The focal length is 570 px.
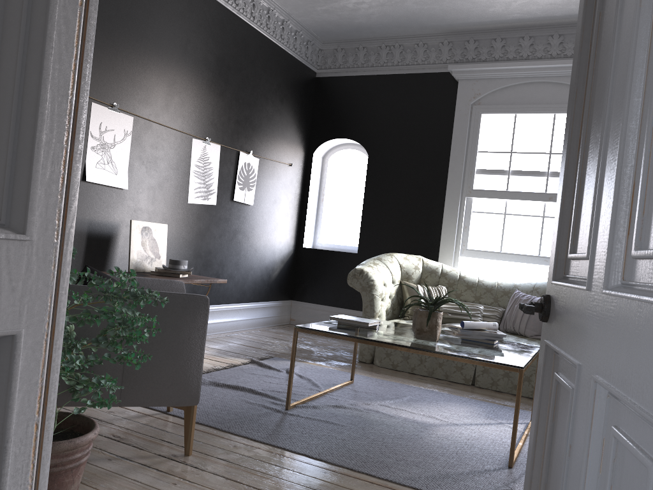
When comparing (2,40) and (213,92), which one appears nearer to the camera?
(2,40)

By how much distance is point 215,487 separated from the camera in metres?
2.48

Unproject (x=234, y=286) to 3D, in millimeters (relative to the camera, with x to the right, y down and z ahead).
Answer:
(-1081, 360, 6677)

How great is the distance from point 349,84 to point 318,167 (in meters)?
1.21

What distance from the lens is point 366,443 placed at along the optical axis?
324cm

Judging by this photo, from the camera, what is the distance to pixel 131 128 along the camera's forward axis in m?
5.01

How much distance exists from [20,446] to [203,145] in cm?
517

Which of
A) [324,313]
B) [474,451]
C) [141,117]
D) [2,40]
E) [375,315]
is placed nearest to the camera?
[2,40]

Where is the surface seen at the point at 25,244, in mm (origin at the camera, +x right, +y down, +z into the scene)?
(-518, -21, 974)

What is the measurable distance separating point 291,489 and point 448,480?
0.83m

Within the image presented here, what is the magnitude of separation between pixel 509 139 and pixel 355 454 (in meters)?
4.78

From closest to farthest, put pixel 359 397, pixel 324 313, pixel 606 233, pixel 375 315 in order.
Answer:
pixel 606 233 → pixel 359 397 → pixel 375 315 → pixel 324 313

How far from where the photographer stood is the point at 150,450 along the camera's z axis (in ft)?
9.19

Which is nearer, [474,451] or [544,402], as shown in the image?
[544,402]

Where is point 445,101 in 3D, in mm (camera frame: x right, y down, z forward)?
(1489, -1941, 7077)

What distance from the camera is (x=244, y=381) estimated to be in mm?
4366

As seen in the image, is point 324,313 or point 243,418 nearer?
point 243,418

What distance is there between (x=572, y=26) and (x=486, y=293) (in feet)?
10.4

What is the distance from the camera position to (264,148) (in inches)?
273

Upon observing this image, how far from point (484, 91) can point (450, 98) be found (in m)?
0.47

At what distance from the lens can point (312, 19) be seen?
7.02m

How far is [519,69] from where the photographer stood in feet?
21.3

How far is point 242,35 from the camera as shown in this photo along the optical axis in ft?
20.7
